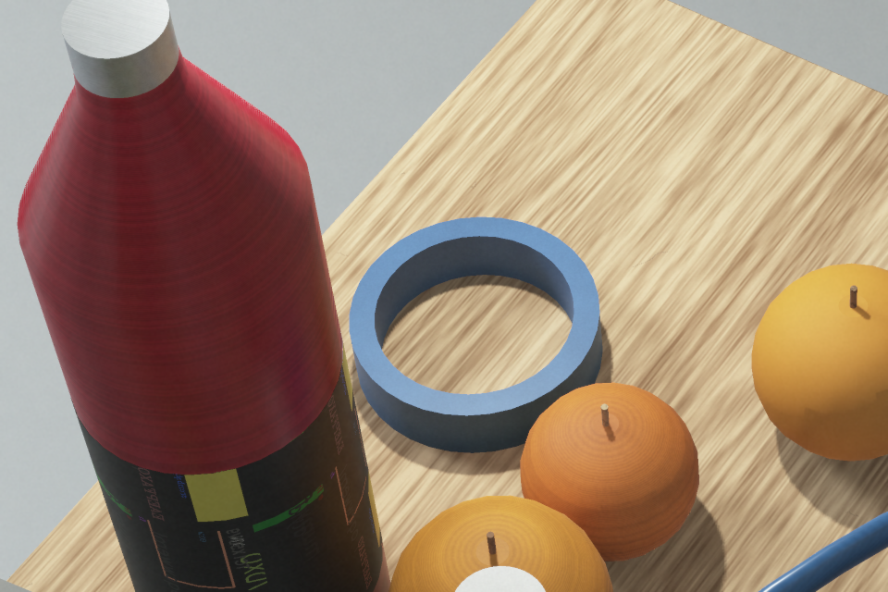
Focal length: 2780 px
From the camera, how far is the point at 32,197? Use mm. 811 millimeters
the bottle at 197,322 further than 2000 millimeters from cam No
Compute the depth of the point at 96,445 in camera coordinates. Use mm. 871 millimeters
